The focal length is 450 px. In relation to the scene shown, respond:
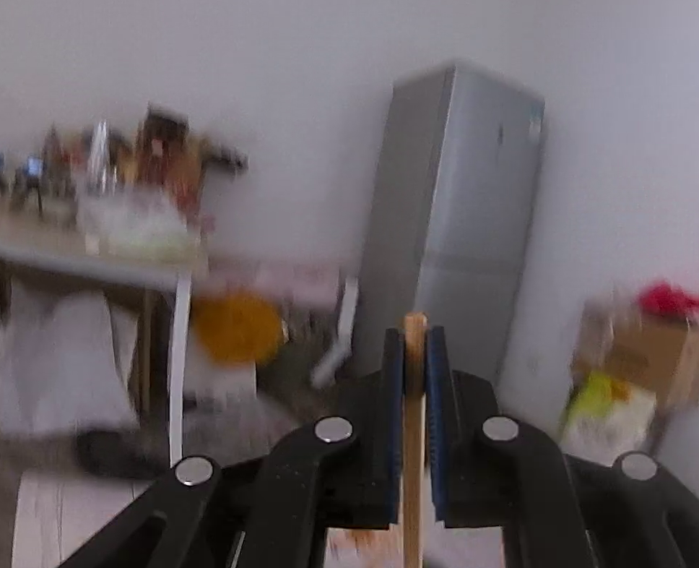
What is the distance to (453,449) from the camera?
7.9 cm

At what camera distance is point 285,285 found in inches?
80.66

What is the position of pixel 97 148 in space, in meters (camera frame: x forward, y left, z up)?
(1.215, 0.823, 0.403)

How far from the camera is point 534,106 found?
6.278ft

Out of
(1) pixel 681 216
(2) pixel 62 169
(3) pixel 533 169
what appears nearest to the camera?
(2) pixel 62 169

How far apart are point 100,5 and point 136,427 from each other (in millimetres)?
1965

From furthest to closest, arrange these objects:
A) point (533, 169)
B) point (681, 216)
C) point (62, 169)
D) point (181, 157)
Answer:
point (533, 169), point (181, 157), point (681, 216), point (62, 169)

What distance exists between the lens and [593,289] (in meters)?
1.725

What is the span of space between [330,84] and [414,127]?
52.6 centimetres

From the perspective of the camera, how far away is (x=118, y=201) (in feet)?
3.058

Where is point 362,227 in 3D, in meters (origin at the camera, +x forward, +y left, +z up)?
(2.384, -0.071, 0.304)

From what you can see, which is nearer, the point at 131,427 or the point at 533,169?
the point at 131,427

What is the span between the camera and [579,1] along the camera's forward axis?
1.851 metres

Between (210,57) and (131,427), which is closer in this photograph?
(131,427)

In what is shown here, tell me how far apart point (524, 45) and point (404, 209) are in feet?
4.413

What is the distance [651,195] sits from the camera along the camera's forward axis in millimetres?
1473

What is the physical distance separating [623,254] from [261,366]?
159.9cm

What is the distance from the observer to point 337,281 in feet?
7.228

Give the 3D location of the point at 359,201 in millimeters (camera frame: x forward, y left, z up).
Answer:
(2352, -50, 437)

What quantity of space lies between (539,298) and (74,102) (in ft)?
8.156

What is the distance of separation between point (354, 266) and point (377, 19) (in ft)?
4.581

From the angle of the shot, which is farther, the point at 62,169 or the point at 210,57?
the point at 210,57

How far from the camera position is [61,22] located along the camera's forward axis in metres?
1.616
